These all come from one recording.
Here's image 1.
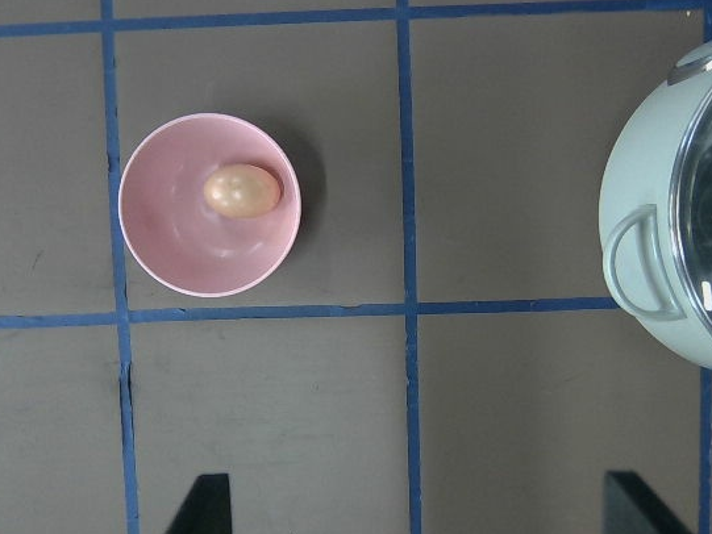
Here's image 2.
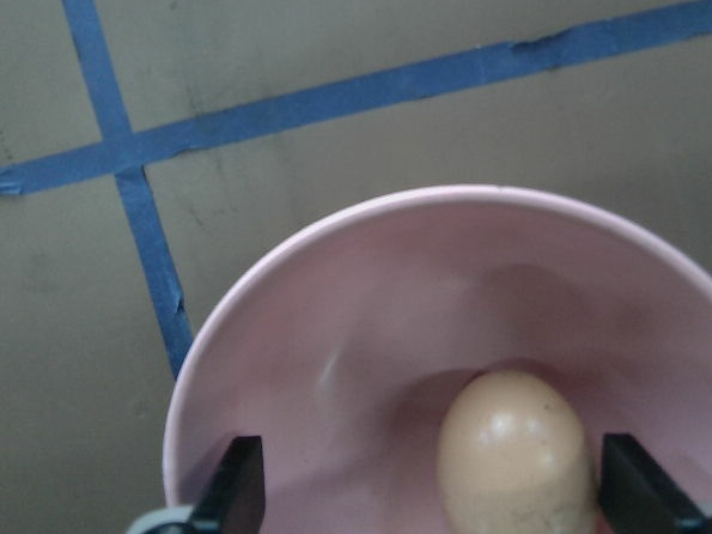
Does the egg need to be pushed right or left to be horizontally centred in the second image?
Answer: Left.
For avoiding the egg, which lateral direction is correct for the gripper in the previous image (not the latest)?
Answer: Right.
